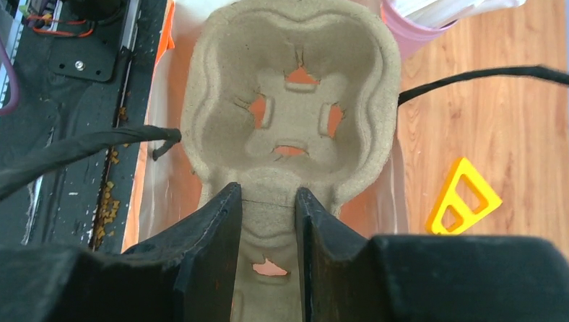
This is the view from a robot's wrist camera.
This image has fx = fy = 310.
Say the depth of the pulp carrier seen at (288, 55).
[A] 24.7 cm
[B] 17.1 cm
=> [B] 17.1 cm
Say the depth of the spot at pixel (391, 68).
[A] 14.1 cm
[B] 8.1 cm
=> [A] 14.1 cm
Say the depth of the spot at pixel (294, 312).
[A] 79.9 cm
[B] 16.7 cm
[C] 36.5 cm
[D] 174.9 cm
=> [B] 16.7 cm
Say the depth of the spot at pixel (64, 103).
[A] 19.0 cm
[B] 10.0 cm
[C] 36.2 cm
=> [C] 36.2 cm
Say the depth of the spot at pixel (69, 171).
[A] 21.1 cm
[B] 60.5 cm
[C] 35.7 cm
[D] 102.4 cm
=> [C] 35.7 cm
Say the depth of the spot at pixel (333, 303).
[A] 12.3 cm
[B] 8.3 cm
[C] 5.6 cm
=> [C] 5.6 cm
